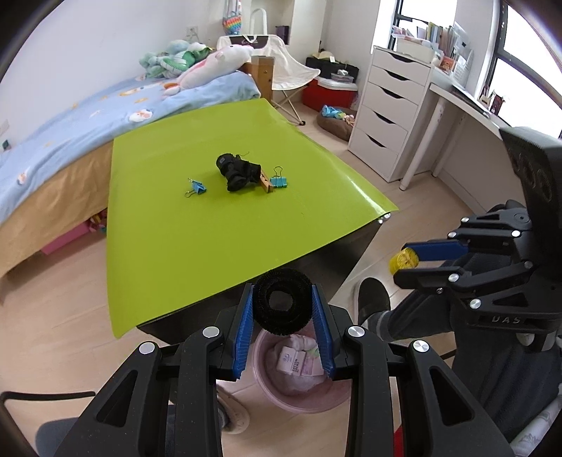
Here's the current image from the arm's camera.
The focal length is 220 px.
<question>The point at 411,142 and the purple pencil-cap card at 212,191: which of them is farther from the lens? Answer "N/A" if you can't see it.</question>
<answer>N/A</answer>
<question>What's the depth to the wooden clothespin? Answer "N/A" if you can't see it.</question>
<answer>approximately 32.1 centimeters</answer>
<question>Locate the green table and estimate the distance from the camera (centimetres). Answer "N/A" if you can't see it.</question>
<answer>211,229, 27.5 centimeters</answer>
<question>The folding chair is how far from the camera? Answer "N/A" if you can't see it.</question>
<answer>approximately 119.2 centimeters</answer>
